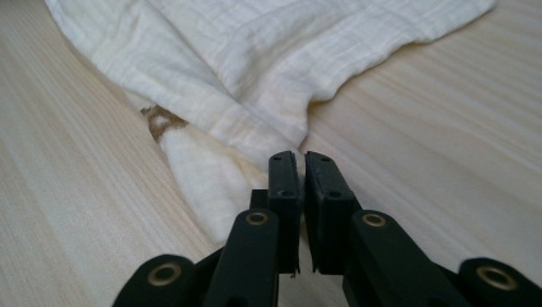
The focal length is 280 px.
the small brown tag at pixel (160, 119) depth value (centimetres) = 11.9
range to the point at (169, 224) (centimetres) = 11.9
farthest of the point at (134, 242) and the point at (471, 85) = point at (471, 85)
